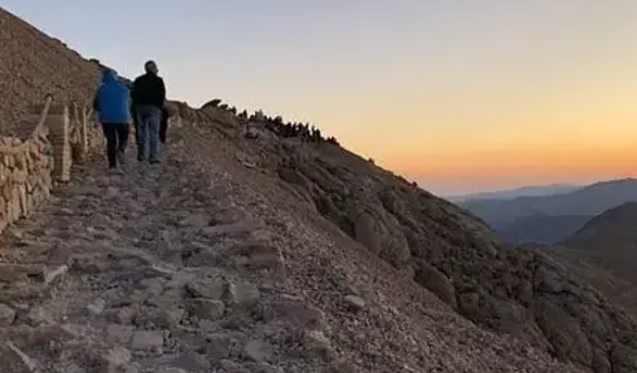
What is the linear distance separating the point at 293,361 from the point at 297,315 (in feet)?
2.37

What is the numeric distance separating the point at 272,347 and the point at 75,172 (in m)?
7.23

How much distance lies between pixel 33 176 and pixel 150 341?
4380mm

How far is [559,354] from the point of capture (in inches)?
689

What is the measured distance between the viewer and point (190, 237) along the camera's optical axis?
8958 mm

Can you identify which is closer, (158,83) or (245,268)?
(245,268)

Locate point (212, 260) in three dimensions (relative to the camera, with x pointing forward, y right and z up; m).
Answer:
(8.16, -0.93, -0.66)

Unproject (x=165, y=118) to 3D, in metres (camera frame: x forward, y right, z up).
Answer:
(15.14, -2.53, 1.12)

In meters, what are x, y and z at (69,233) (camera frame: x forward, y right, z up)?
(8.84, -2.41, -0.46)

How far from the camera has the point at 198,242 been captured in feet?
28.6

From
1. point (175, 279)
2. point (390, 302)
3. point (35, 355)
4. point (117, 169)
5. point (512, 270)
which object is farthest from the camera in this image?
point (512, 270)

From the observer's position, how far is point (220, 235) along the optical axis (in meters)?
8.99

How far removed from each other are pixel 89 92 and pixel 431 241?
853cm

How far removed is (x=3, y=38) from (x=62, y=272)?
50.8 ft

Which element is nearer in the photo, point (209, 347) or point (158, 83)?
point (209, 347)

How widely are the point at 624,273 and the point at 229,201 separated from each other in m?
34.6

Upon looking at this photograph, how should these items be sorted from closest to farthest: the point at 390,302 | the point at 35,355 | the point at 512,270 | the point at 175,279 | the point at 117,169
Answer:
the point at 35,355 → the point at 175,279 → the point at 390,302 → the point at 117,169 → the point at 512,270

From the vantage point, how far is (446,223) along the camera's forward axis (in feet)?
72.8

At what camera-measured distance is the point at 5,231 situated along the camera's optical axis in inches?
335

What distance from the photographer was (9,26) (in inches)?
940

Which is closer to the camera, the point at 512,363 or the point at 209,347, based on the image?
the point at 209,347

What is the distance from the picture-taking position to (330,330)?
6.72 meters

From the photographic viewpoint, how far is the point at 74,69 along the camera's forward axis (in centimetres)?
2421
